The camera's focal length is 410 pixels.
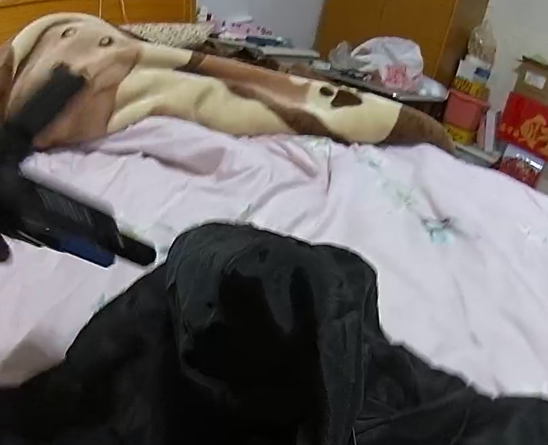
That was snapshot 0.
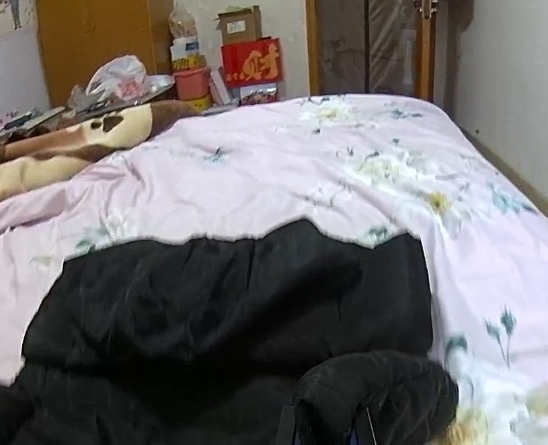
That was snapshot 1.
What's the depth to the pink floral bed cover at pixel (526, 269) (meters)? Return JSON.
{"result_m": 0.428}
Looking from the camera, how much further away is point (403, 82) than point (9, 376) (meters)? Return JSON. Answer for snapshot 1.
{"result_m": 2.528}
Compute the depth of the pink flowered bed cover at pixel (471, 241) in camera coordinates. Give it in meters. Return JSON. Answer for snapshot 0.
{"result_m": 0.598}
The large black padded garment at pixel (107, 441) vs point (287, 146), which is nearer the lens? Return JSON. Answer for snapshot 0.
{"result": "large black padded garment at pixel (107, 441)"}
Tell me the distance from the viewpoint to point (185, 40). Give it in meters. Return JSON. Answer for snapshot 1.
{"result_m": 2.557}
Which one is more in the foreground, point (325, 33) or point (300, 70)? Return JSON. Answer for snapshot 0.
{"result": "point (300, 70)"}
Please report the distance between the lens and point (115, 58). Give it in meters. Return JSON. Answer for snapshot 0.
{"result_m": 0.748}
